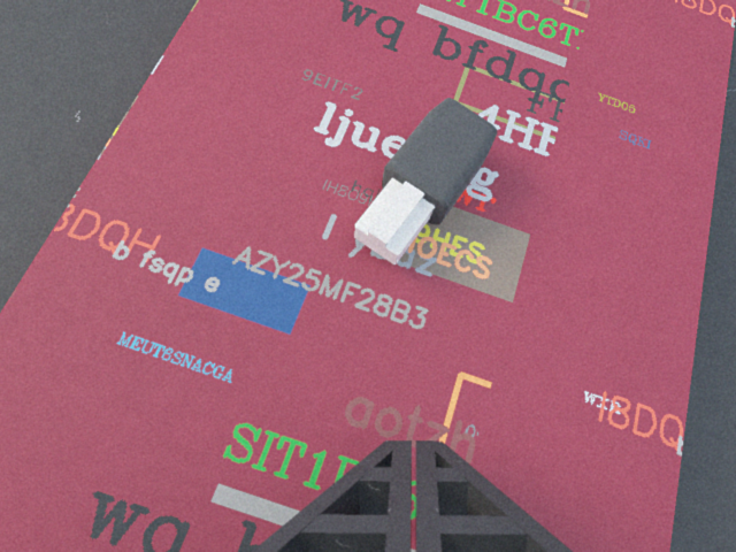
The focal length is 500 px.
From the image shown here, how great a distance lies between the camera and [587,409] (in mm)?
110

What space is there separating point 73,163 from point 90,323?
52 mm

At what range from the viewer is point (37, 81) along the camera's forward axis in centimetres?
14.5

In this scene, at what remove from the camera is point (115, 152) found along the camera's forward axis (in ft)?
0.404

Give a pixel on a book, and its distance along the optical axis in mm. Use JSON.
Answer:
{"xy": [321, 349], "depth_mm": 111}

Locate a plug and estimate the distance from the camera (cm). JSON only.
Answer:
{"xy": [426, 177], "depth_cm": 11.1}

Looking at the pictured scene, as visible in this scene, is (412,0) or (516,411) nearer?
(516,411)

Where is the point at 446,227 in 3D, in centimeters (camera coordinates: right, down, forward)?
(2.0, -1.2, 12.2)

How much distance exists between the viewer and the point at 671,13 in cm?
14.9

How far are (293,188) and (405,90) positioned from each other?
0.041 m

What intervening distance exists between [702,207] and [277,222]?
0.111 m

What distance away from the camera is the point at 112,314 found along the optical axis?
111mm

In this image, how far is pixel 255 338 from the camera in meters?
0.111

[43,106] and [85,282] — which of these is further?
[43,106]

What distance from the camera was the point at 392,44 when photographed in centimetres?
13.8

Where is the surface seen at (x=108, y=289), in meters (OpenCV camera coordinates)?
(-0.055, 0.003, 0.113)

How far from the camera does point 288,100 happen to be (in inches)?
5.14

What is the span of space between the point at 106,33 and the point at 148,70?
17 millimetres
